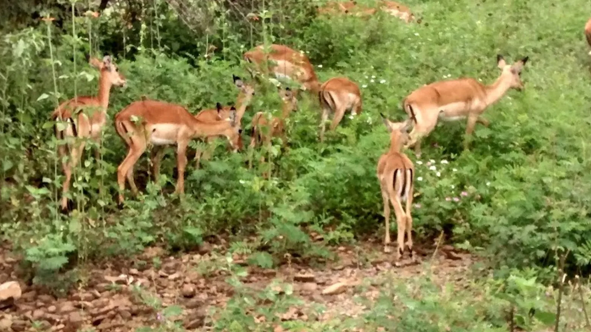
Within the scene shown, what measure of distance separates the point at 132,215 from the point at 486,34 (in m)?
6.09

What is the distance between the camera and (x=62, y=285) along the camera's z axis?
4831 mm

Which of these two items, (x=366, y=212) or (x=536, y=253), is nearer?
(x=536, y=253)

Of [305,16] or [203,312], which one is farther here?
[305,16]

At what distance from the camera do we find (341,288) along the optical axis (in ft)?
16.4

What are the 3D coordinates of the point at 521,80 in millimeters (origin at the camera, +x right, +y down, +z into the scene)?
(2504, -952, 7967)

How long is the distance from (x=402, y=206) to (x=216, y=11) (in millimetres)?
4607

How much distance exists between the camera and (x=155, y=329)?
13.6 ft

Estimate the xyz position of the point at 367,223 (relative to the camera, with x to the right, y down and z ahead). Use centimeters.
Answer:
(61, 49, 608)

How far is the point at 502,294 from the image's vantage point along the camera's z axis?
4.43 metres

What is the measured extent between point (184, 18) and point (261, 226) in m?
4.29

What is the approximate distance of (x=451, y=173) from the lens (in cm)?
642

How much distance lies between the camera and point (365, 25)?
10265 millimetres

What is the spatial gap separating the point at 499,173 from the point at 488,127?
1.27 metres

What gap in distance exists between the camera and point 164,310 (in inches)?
162

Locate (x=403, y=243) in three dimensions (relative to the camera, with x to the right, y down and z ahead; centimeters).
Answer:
(84, 60, 558)

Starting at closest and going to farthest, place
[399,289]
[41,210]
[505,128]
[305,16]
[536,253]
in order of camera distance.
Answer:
[399,289], [536,253], [41,210], [505,128], [305,16]

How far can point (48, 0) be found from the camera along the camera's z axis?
7581mm

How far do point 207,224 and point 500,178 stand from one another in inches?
95.2

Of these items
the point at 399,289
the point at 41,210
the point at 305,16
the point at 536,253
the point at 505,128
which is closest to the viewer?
the point at 399,289

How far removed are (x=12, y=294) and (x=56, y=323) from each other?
441 millimetres

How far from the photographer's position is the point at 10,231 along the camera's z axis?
5.22 metres
